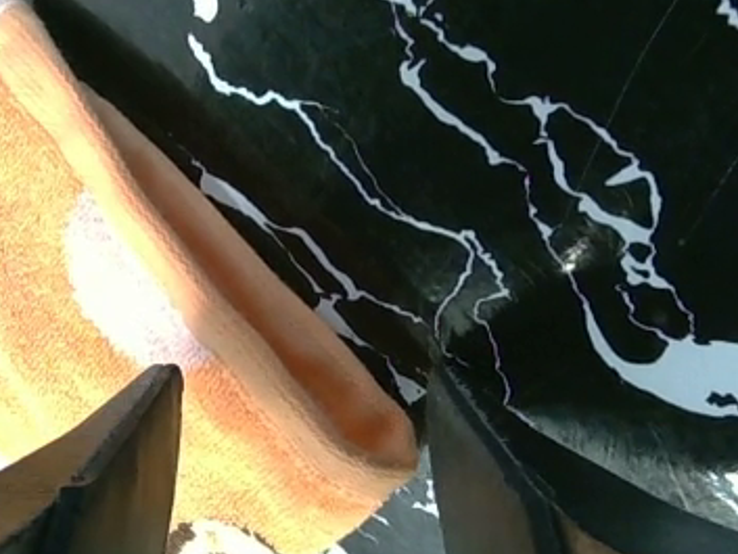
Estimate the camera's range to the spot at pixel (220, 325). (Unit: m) 0.149 m
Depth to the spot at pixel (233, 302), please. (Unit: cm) 15.2 cm
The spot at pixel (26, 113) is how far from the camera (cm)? 15.8 cm
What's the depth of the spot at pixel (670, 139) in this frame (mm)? 117 mm
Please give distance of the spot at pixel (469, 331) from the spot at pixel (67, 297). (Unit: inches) 3.3 in
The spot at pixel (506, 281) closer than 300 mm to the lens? Yes
